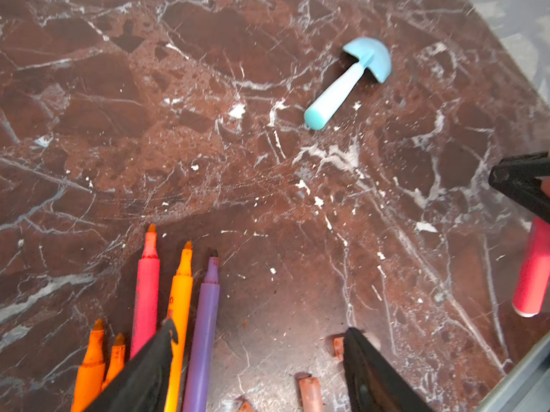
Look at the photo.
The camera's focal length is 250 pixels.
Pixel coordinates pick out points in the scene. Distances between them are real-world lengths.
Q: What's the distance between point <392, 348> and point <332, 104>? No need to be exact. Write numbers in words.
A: twenty-three centimetres
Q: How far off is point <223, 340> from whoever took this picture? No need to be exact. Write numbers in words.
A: twenty centimetres
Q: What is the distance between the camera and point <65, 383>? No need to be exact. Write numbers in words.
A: sixteen centimetres
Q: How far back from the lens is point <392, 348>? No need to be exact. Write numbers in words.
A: twenty-four centimetres
